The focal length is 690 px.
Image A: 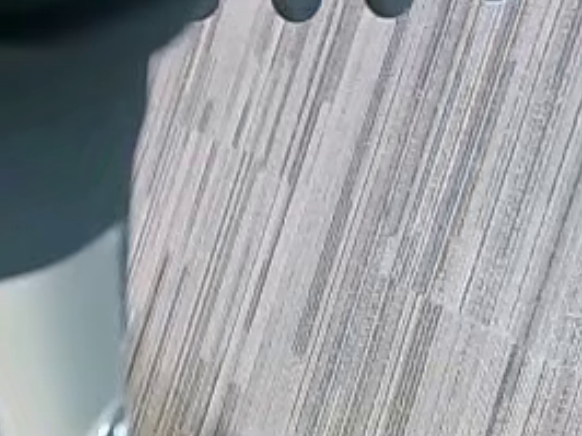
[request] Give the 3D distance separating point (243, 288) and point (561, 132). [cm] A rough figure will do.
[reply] 50 centimetres
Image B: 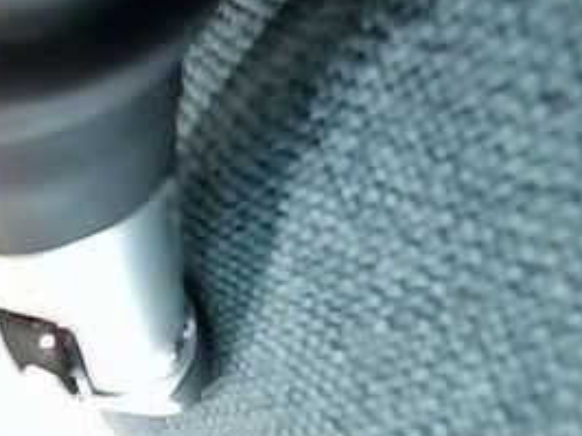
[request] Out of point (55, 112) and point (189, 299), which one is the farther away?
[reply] Point (189, 299)
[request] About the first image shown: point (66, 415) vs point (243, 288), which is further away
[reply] Point (243, 288)
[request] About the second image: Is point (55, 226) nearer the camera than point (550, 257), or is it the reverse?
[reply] Point (55, 226)
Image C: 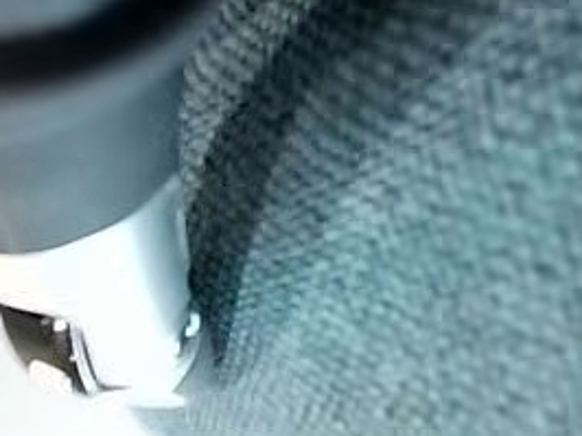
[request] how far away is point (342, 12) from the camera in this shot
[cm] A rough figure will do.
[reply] 8 centimetres
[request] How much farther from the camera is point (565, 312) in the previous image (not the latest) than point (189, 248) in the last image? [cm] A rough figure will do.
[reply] 2 centimetres
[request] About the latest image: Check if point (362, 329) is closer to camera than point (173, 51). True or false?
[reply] False
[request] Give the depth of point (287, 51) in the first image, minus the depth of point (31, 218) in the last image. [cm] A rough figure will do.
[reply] 97 centimetres
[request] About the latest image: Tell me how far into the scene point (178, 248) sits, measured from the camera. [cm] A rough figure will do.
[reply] 9 centimetres
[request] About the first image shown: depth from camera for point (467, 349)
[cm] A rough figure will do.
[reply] 77 centimetres
